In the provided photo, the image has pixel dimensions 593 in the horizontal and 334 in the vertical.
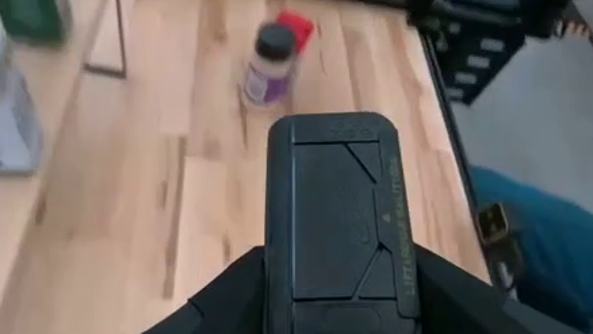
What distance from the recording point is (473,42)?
0.929 m

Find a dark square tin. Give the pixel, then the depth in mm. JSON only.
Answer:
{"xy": [339, 233], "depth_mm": 93}

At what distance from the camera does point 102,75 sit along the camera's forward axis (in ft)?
1.737

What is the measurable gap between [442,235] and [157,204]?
0.341 meters

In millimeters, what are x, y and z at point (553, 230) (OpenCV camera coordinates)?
(483, 120, 825)

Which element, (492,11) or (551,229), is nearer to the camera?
(551,229)

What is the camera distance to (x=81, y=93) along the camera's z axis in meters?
0.507

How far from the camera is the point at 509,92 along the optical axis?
2.084 metres

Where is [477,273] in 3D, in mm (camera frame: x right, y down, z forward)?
(219, 130, 528)

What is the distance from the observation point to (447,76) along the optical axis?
0.972 m

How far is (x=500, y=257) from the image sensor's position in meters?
0.524

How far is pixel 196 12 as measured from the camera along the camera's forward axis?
0.635 m

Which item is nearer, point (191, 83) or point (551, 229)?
point (191, 83)

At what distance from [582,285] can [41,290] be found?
854mm

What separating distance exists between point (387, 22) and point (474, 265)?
0.435 metres

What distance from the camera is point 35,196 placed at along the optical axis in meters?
0.280

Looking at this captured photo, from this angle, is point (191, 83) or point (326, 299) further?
point (191, 83)

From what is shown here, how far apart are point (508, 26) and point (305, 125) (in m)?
0.966
